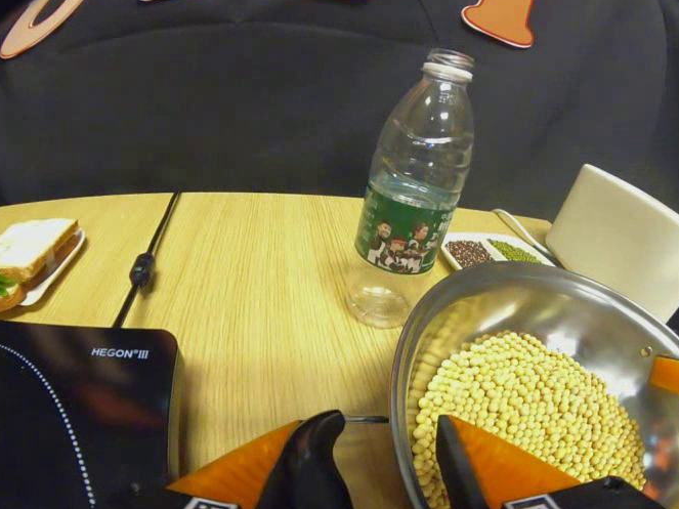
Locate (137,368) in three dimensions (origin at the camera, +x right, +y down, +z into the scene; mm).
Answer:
(-106, 62, 137)

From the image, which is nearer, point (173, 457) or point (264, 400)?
point (173, 457)

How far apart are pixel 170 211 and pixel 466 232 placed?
15.76 inches

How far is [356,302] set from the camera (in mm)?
255

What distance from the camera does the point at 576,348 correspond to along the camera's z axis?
0.222 m

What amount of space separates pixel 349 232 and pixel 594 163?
65.0cm

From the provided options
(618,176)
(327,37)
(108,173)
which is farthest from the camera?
(618,176)

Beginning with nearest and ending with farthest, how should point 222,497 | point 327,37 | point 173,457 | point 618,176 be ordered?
1. point 222,497
2. point 173,457
3. point 327,37
4. point 618,176

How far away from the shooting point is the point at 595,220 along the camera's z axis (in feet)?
1.079

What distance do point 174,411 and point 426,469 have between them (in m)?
0.128

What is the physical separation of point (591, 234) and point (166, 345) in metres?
0.462

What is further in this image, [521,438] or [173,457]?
[521,438]

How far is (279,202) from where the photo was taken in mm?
444

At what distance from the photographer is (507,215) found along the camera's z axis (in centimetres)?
51.5

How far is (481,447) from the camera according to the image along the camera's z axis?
97 mm

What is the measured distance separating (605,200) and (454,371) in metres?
0.329

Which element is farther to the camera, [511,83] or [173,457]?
[511,83]

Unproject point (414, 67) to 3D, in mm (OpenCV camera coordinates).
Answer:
(104, -334, 427)

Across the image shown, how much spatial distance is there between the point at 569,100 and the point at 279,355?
0.715 m

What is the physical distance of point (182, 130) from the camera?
0.430 metres

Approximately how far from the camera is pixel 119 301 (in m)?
0.226

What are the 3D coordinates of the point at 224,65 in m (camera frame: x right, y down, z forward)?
(-0.172, -0.311, 0.380)

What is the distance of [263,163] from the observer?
49.6cm
